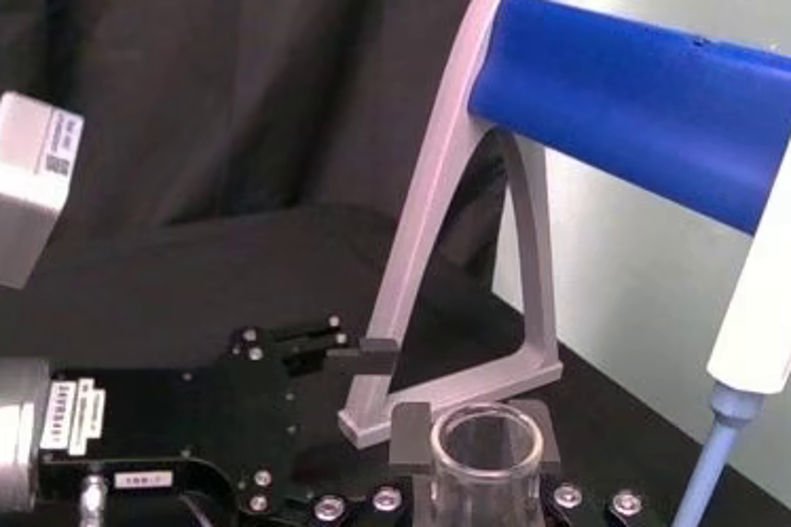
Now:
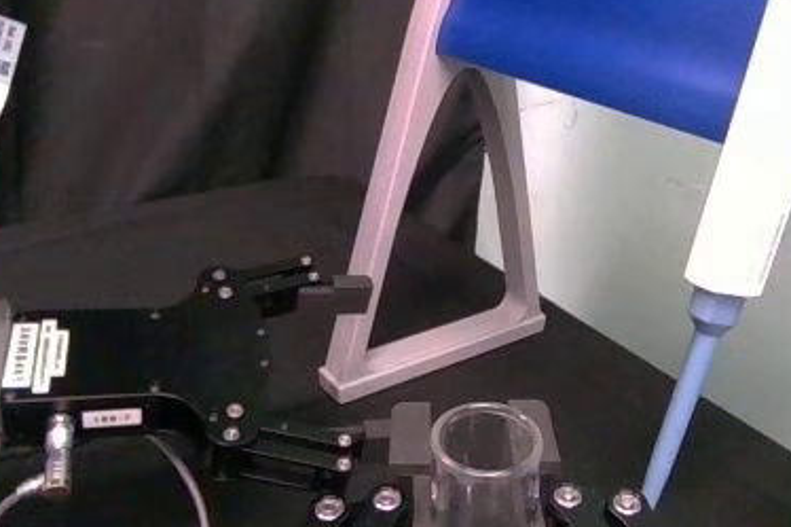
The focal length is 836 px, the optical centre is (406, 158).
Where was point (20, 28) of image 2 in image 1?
[77, 123]
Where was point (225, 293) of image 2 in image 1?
[255, 354]
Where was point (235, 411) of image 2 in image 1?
[263, 479]
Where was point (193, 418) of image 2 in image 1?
[222, 483]
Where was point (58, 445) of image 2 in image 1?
[91, 508]
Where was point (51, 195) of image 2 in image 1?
[80, 214]
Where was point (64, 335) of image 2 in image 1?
[100, 395]
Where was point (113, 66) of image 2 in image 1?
[145, 91]
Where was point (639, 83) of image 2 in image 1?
[669, 165]
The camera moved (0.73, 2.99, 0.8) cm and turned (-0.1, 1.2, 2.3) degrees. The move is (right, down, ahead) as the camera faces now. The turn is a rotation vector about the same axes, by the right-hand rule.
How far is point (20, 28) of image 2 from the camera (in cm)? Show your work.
Same point in image 1: (77, 123)
Lens distortion: small
With the camera's turn undone = (77, 123) rotated by (0.1, -1.2, -2.3) degrees = (55, 135)
Parallax in y = 135 - 28 = 107 px
Pixels from centre = 135 - 158 = -23 px
Depth = (focal length * move down - pixels from centre * move ahead) / parallax = (836 * 2.99 - (-23) * 0.8) / 107 = (2499.64 - (-18.4)) / 107 = 2518.04 / 107 = 23.5 cm
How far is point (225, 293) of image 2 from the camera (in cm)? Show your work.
Same point in image 1: (255, 354)
Lens distortion: small
With the camera's turn undone = (255, 354) rotated by (0.1, -1.2, -2.3) degrees = (245, 359)
Parallax in y = 359 - 293 = 66 px
Pixels from centre = 359 - 158 = 201 px
Depth = (focal length * move down - pixels from centre * move ahead) / parallax = (836 * 2.99 - 201 * 0.8) / 66 = (2499.64 - 160.8) / 66 = 2338.84 / 66 = 35.4 cm
